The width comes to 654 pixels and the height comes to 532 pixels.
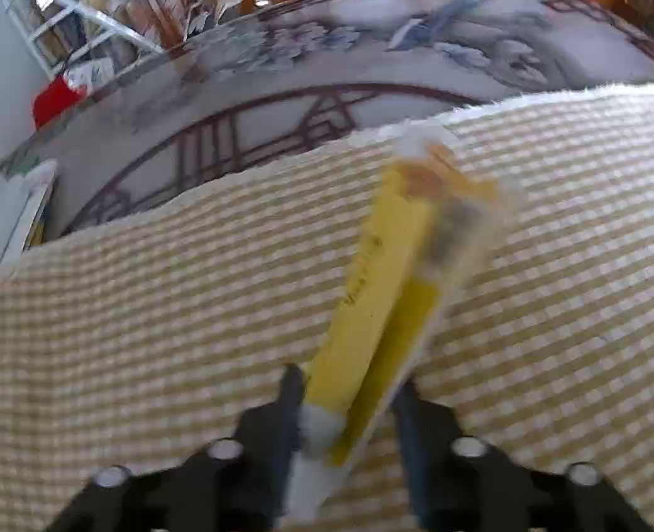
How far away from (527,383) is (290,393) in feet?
0.302

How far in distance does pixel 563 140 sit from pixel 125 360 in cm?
27.3

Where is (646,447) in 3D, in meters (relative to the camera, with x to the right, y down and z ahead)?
(0.125, 0.071, 0.100)

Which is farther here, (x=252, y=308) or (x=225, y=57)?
(x=225, y=57)

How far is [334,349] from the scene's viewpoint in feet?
0.335

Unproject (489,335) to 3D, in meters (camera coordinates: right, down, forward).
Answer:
(0.065, 0.028, 0.144)

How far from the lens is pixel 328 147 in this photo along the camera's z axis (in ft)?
0.733

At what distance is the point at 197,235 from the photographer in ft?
0.695

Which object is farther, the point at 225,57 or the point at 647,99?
the point at 225,57

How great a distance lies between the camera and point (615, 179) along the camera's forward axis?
0.545 feet

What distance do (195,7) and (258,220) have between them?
1632mm

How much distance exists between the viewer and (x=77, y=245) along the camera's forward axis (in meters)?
0.227

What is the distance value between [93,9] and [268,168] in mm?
804

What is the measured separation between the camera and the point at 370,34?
308 mm

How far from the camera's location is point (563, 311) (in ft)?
0.460

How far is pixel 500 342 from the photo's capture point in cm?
14.2

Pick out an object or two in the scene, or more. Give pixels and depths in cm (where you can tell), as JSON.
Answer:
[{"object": "yellow box", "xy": [396, 286]}, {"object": "checked cloth", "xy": [634, 323], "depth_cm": 12.7}, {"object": "bare patterned table", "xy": [352, 71], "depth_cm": 27.7}]
